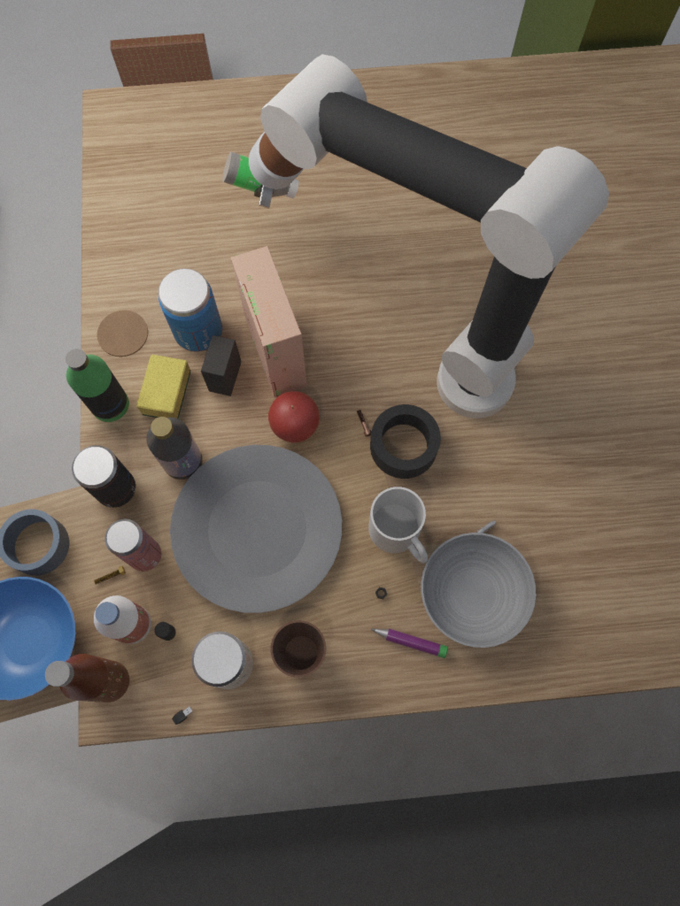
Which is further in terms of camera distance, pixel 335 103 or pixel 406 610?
pixel 406 610

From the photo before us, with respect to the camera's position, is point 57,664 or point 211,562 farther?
point 211,562

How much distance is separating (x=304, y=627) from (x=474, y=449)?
401 mm

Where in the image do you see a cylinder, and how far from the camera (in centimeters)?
(165, 631), 118.2 centimeters

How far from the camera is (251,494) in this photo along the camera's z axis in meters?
1.29

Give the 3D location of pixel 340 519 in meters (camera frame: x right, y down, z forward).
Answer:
(0.001, 0.104, 1.256)

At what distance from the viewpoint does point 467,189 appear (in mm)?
904

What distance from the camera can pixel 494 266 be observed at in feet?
3.24

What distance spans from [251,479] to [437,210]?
1.964 feet

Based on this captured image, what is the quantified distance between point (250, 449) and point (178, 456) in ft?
0.45

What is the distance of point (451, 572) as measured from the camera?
49.04 inches

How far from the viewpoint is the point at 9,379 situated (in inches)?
84.75

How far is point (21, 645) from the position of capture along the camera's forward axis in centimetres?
121.4

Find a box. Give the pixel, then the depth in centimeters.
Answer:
[221, 365], 126.9 centimeters

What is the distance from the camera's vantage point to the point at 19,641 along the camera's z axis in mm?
1216

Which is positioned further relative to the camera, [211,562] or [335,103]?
[211,562]

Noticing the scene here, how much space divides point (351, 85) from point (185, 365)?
1.685 feet

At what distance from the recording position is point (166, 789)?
1836 mm

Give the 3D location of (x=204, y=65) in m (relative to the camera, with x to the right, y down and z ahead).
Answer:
(-0.383, -1.100, 2.292)
